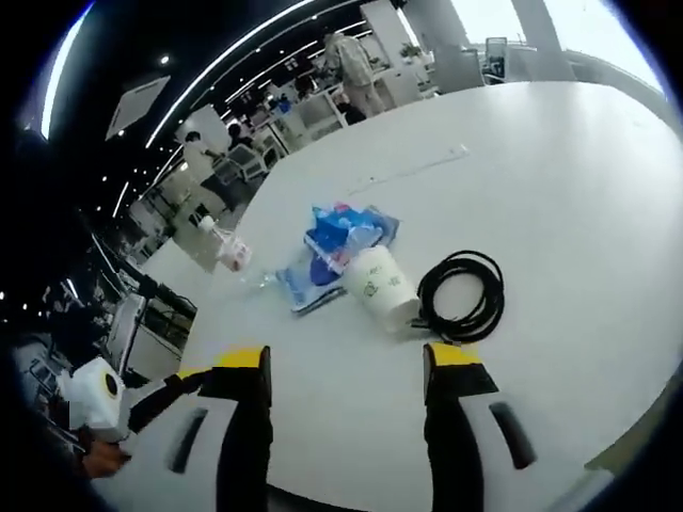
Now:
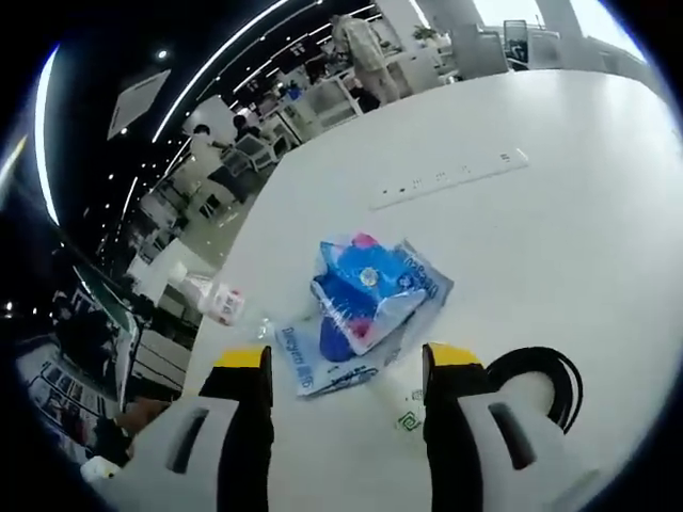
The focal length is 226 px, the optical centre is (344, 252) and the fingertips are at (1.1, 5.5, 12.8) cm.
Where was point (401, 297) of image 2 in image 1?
[366, 230]
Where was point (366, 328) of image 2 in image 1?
[341, 253]
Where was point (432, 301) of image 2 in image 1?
[387, 236]
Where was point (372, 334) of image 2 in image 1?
[347, 256]
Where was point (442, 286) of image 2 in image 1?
[392, 225]
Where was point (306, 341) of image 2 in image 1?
[299, 276]
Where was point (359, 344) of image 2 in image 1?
[338, 265]
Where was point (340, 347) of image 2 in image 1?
[326, 273]
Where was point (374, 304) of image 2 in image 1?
[346, 234]
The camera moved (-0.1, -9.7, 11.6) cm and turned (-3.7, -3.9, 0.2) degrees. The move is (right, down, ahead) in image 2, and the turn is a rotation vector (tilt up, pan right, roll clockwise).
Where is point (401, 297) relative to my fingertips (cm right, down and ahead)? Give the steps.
In image 1: (366, 230)
Lens distortion: small
With the camera's turn undone = (366, 230) rotated by (3.7, 3.9, -0.2) degrees = (382, 215)
Disparity in y = 215 - 297 = -82 px
Pixels from centre = 215 - 252 = -37 px
Depth = (focal length * move down - pixels from centre * move ahead) / disparity = (226 * (-9.7) - (-37) * 11.6) / (-82) = (-2192.2 - (-429.2)) / (-82) = -1763 / (-82) = 21.5 cm
Right of the camera ~ 5.6 cm
Down from the camera ~ 4.4 cm
Offset = (right, down, depth) - fingertips = (5.6, 4.4, 21.5) - (1.1, 5.5, 12.8) = (4.5, -1.1, 8.7) cm
Is that point where the fingertips would close? no
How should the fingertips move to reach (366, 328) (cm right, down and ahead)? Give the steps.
In image 1: (341, 253)
Lens distortion: small
With the camera's turn undone = (341, 253) rotated by (3.7, 3.9, -0.2) degrees = (356, 238)
Disparity in y = 238 - 328 = -90 px
Pixels from centre = 238 - 252 = -14 px
Depth = (focal length * move down - pixels from centre * move ahead) / disparity = (226 * (-9.7) - (-14) * 11.6) / (-90) = (-2192.2 - (-162.4)) / (-90) = -2029.8 / (-90) = 22.6 cm
Right of the camera ~ 2.3 cm
Down from the camera ~ 7.9 cm
Offset = (right, down, depth) - fingertips = (2.3, 7.9, 22.6) - (1.1, 5.5, 12.8) = (1.2, 2.4, 9.8) cm
Is that point where the fingertips would close? no
